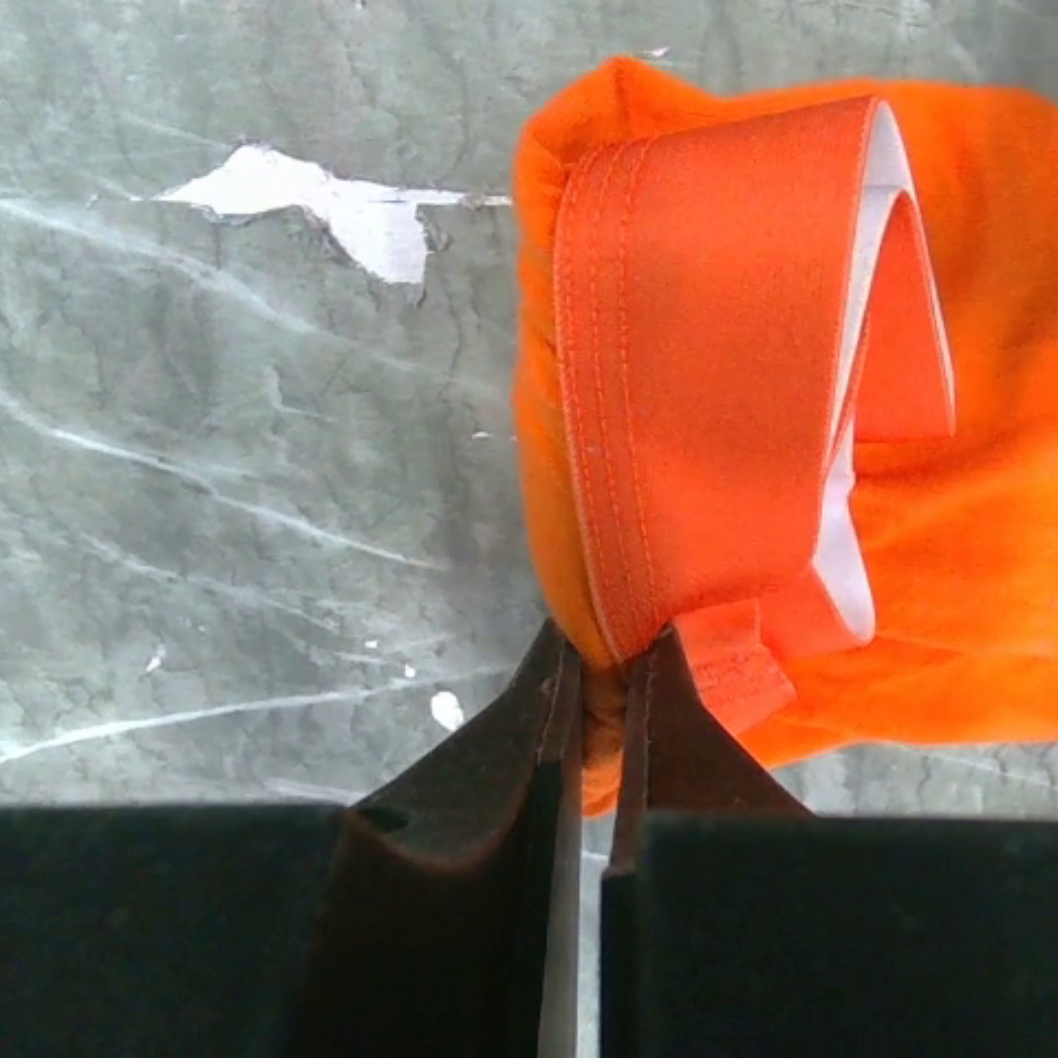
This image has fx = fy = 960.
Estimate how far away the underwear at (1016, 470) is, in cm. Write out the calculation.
Physical span ≈ 10.6 cm
Endpoints: (981, 87), (1041, 738)
Apparent span = √((1041 − 981)² + (738 − 87)²) = 654 px
Distance = focal length × physical span / apparent span = 960 × 10.6 / 654 = 15.6 cm
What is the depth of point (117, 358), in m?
0.129
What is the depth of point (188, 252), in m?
0.125
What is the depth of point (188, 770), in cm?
15.9
